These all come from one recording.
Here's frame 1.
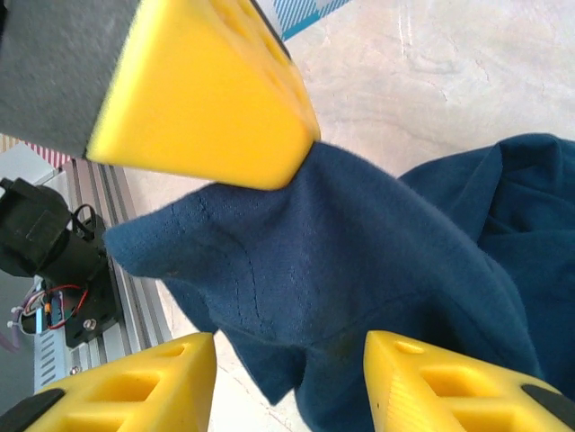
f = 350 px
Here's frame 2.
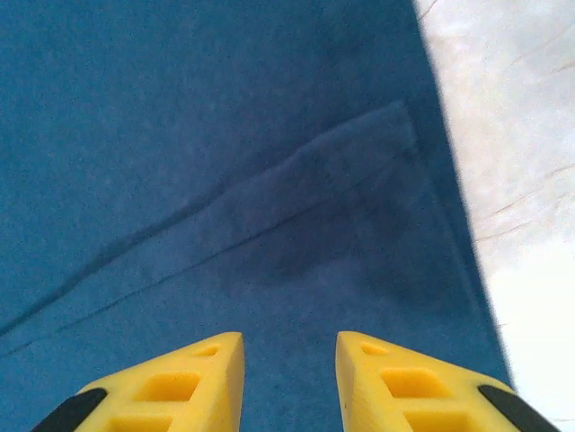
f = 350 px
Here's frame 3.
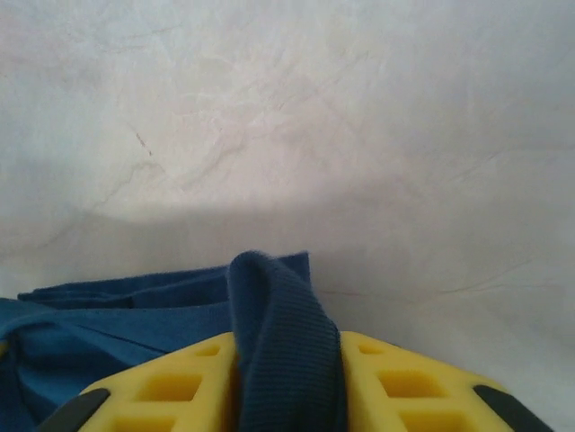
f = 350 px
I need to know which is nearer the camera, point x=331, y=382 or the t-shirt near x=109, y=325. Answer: point x=331, y=382
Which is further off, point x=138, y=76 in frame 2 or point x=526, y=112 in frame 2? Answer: point x=138, y=76 in frame 2
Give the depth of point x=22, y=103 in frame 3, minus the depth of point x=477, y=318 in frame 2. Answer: 148 mm
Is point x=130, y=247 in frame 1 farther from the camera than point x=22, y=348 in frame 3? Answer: nope
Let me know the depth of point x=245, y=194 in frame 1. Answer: 76 mm
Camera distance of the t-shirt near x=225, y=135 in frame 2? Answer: 119 mm
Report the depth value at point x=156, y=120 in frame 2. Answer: 124 mm
